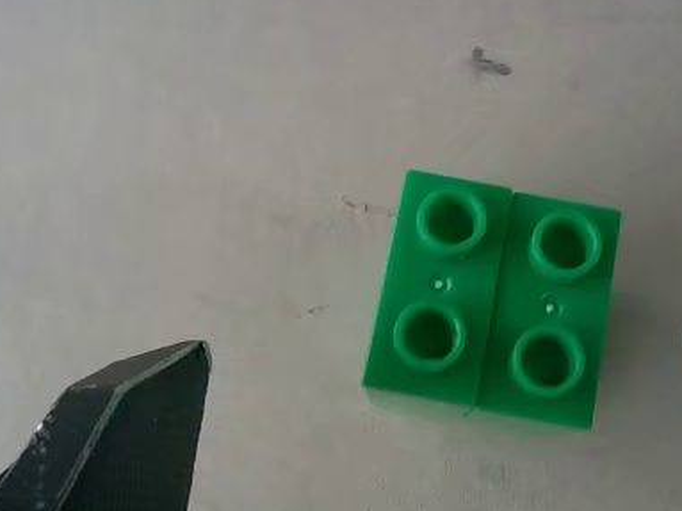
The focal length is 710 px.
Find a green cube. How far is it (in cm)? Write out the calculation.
Pixel: (490, 323)
Endpoints: (386, 277), (606, 321)
Span in pixels = sqrt((606 - 386)**2 + (321 - 277)**2) = 224 px
Physical span ~ 3.2 cm
Depth = focal length * physical span / span in pixels = 710 * 3.2 / 224 = 10.1 cm
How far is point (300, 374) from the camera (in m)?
0.124
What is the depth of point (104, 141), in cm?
13.4
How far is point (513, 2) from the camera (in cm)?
14.0
